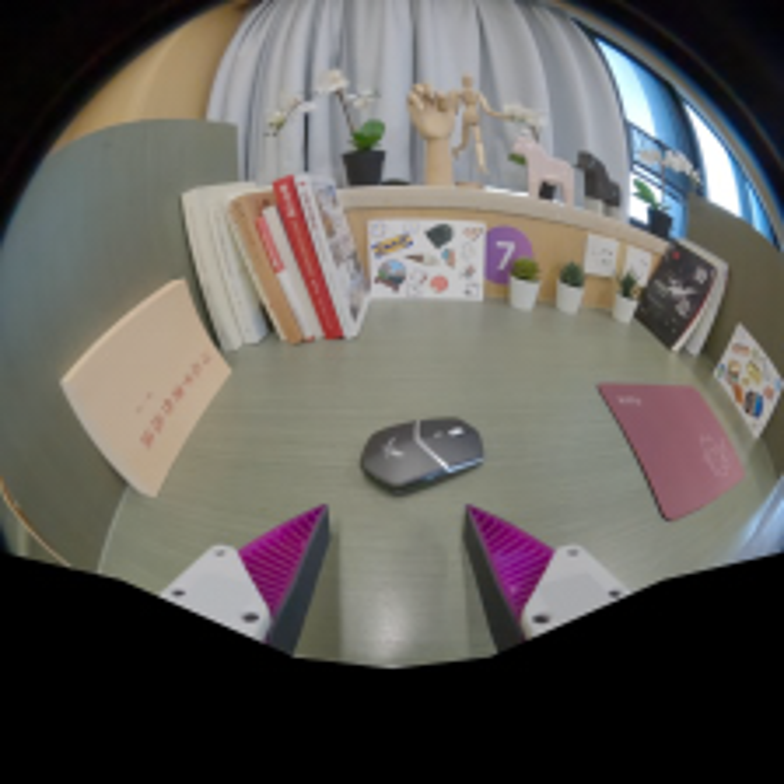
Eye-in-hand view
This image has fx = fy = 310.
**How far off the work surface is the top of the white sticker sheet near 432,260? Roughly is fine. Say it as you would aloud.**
Thirteen centimetres

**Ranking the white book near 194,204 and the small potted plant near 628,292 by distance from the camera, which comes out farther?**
The small potted plant

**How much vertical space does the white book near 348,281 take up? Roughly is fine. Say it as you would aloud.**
Twenty-three centimetres

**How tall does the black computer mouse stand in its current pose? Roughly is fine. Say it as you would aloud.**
Three centimetres

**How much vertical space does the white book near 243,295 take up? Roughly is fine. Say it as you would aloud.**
Twenty-four centimetres

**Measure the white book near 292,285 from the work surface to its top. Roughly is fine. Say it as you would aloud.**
Twenty centimetres

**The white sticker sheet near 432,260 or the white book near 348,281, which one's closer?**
The white book

